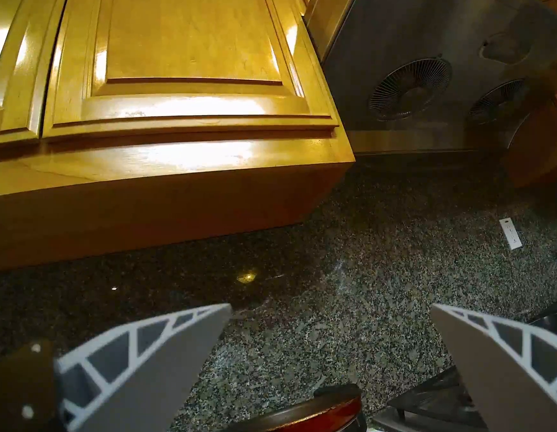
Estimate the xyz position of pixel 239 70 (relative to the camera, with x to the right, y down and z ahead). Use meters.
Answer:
(-0.063, -0.224, 0.480)

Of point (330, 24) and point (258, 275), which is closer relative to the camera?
point (330, 24)

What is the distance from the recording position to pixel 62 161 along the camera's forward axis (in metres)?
0.380

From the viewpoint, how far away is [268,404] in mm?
578

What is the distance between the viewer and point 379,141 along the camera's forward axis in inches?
32.99

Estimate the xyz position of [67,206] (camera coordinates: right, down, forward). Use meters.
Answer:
(-0.284, -0.014, 0.414)

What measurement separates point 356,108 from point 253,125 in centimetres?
36.2

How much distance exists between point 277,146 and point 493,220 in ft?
2.852

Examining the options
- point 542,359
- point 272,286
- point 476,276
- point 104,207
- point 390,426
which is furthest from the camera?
point 476,276

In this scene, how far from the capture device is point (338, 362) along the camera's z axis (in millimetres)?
642

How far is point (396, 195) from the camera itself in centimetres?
85.7

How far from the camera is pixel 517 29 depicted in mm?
550

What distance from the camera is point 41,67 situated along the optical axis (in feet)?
1.284

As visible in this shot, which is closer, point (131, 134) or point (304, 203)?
point (131, 134)

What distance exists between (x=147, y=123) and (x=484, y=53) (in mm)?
710

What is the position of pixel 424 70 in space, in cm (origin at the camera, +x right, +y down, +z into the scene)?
(31.7, -32.9, 63.7)

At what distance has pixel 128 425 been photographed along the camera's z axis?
0.241 feet

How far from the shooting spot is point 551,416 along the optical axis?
0.047 meters

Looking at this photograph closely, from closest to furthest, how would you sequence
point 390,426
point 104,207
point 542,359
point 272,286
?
point 542,359 → point 104,207 → point 390,426 → point 272,286

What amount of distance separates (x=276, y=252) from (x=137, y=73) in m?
0.435

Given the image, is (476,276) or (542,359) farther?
(476,276)

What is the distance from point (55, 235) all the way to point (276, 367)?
18.10 inches

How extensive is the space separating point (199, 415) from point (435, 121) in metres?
0.929
